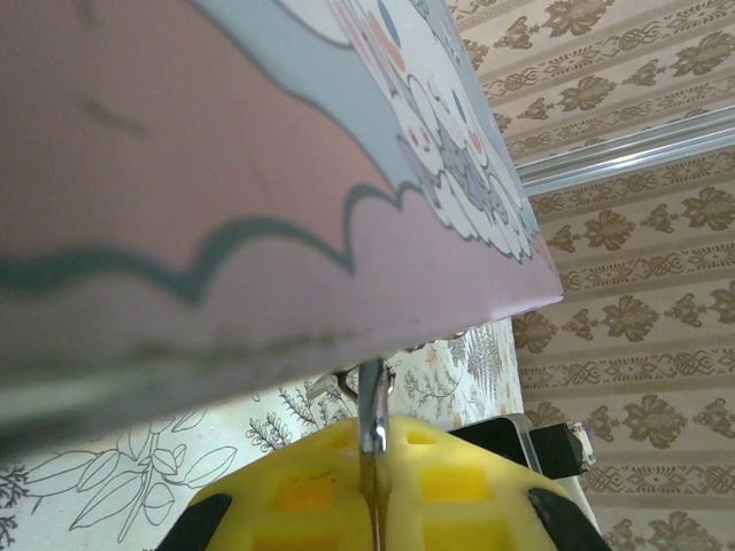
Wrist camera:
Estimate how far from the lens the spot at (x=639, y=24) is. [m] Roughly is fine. 0.50 meters
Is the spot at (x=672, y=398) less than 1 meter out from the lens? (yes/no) yes
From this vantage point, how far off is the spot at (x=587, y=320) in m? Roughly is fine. 0.66 meters
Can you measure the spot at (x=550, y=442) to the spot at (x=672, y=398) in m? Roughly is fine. 0.50 meters
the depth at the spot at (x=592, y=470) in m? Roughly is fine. 0.60 meters
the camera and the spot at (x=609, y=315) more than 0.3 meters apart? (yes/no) yes
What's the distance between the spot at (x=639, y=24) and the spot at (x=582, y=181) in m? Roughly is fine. 0.26 meters
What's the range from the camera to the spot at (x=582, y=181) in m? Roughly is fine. 0.73 meters
